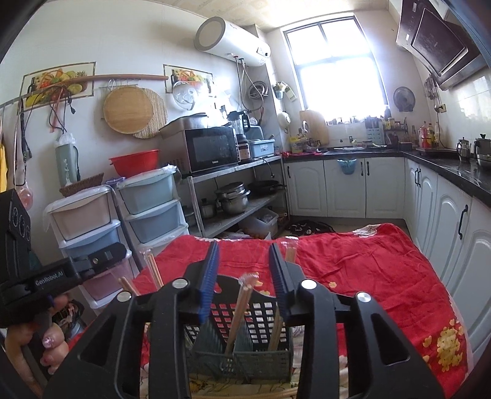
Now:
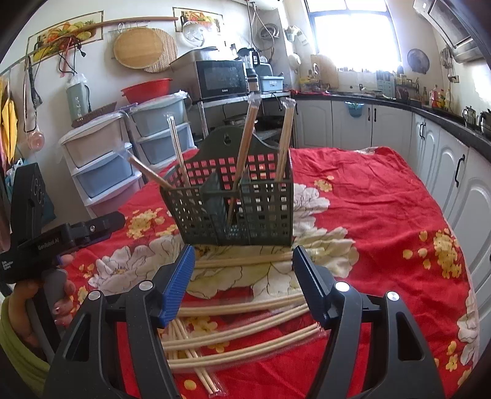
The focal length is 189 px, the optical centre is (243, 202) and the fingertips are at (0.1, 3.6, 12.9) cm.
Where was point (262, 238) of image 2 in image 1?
[260, 377]
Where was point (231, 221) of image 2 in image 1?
[227, 355]
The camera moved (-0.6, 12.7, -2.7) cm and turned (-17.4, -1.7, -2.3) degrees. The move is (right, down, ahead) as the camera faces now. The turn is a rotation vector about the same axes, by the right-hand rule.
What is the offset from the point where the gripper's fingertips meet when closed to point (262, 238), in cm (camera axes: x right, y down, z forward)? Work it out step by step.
Same point in image 1: (260, 377)
Lens distortion: too large to triangulate
Depth by eye ≈ 26.1 cm
Right of the camera ≈ 2.6 cm
Down from the camera ≈ 5.2 cm
From the fingertips = (right, down, depth) − fingertips = (2.6, 5.2, 26.1) − (0.1, 3.6, 12.9) = (2.5, 1.6, 13.2) cm
Between the fingers? no
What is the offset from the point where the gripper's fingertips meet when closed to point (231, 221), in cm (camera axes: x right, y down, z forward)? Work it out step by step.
Same point in image 1: (227, 355)
Lens distortion: too large to triangulate
Depth by eye ≈ 26.0 cm
Right of the camera = (x − centre x) × depth / focal length = (231 − 243) × 26.0 / 189 = -1.7 cm
Down from the camera = (y − centre y) × depth / focal length = (221 − 202) × 26.0 / 189 = 2.6 cm
From the fingertips = (right, down, depth) − fingertips = (-1.7, 2.6, 26.0) − (0.1, 3.6, 12.9) = (-1.8, -1.0, 13.1) cm
Between the fingers? no
